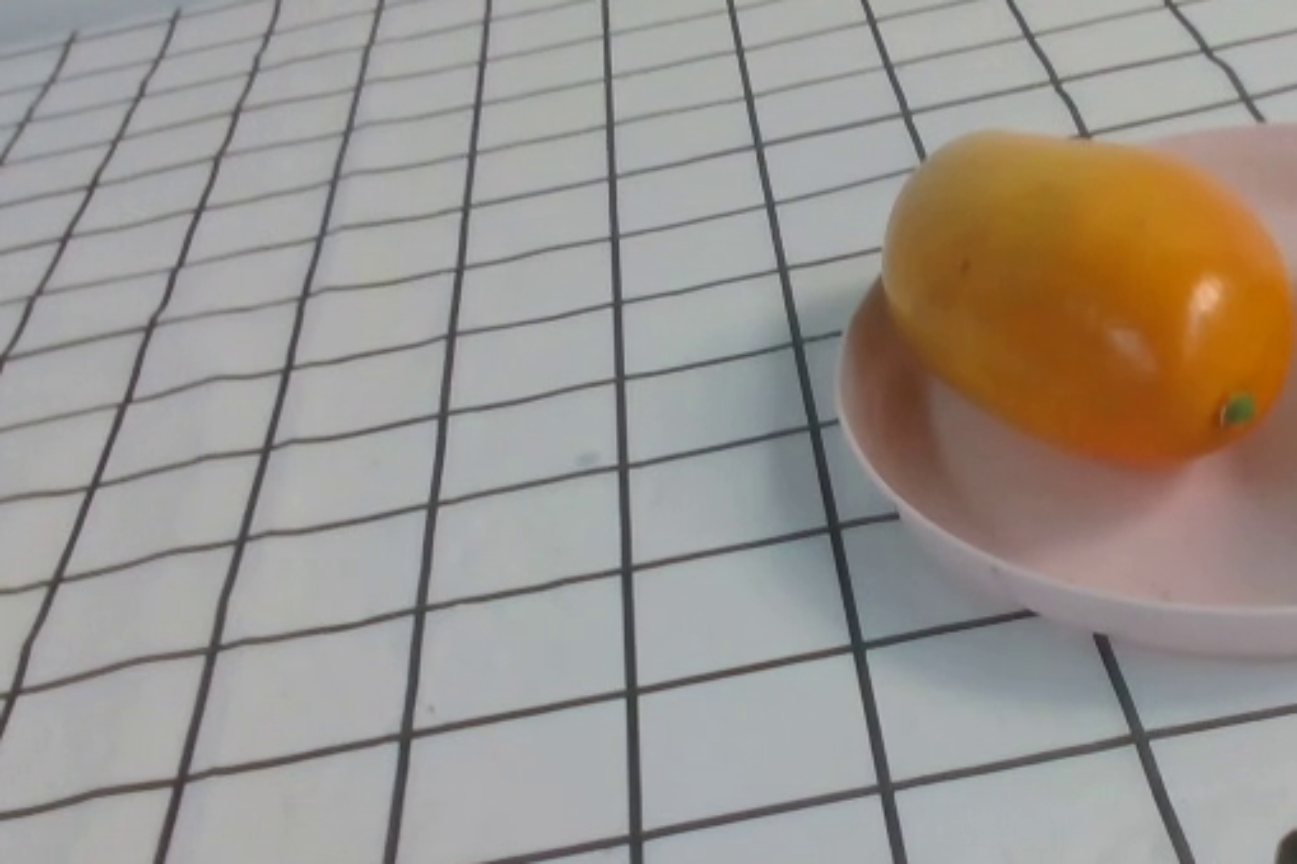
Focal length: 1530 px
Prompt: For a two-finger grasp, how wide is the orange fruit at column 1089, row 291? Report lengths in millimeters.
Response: ~63mm

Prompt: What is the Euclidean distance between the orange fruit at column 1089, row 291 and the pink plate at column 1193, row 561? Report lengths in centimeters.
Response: ~5.7cm

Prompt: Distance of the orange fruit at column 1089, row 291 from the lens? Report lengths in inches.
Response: ~11.7in

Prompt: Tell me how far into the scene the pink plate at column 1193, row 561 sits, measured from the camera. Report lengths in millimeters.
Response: ~307mm

